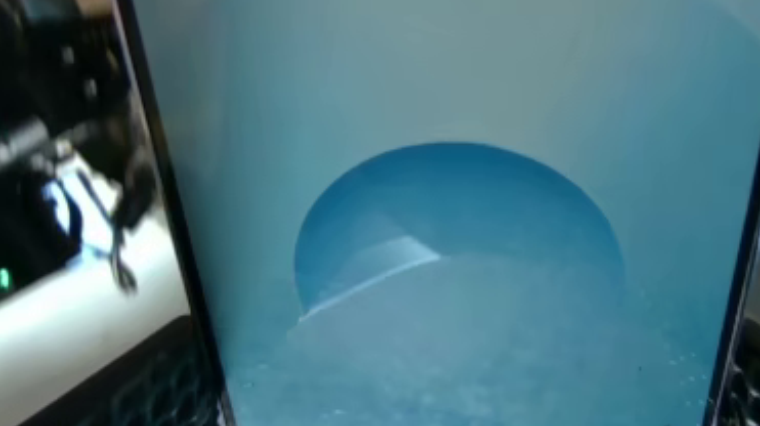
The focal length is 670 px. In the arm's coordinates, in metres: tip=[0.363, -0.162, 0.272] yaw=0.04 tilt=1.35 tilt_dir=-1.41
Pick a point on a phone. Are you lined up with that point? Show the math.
Phone: at (472, 267)
Where the gripper would land if it went straight down: (449, 357)
Offset right in the image ≈ 0.011 m
Offset up in the image ≈ 0.012 m
Image right, in the arm's axes = (cos(yaw), sin(yaw)) = (cos(0.04), sin(0.04)) = (0.999, 0.040)
Image up, in the arm's axes = (-sin(yaw), cos(yaw)) = (-0.040, 0.999)
Move = offset right · image right + offset up · image up = 0.011 · (0.999, 0.040) + 0.012 · (-0.040, 0.999) = (0.011, 0.012) m
Goal = tip + move = (0.363, -0.162) + (0.011, 0.012) = (0.374, -0.150) m
Distance to move = √(0.011² + 0.012²) = 0.016 m
Lined up (within 0.02 m)? 0.016 < 0.02, so yes
